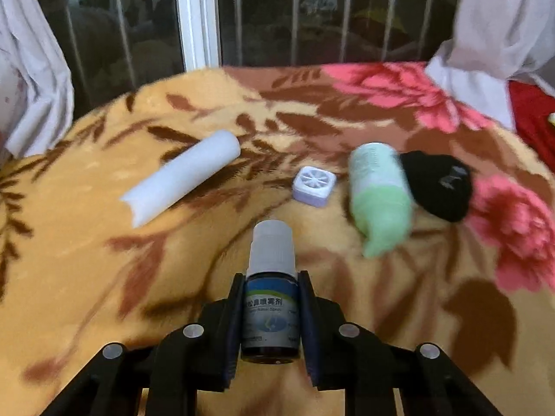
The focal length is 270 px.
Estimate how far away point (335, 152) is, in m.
0.268
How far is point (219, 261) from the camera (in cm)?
18.1
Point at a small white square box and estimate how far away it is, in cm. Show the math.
Position in the image: (314, 185)
Opposite edges: (293, 179), (331, 192)
Size in the image = √((331 − 293)² + (192 − 179)²) = 40 px
True size ≈ 3.3 cm
Depth = focal length × true size ÷ size in the image = 270 × 3.3 ÷ 40 = 22.3 cm
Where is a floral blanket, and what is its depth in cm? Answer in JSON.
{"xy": [54, 283], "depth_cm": 15.7}
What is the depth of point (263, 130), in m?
0.280
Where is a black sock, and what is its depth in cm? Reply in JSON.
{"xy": [440, 187], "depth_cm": 19.2}
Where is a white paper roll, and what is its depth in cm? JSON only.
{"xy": [184, 176], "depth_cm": 20.9}
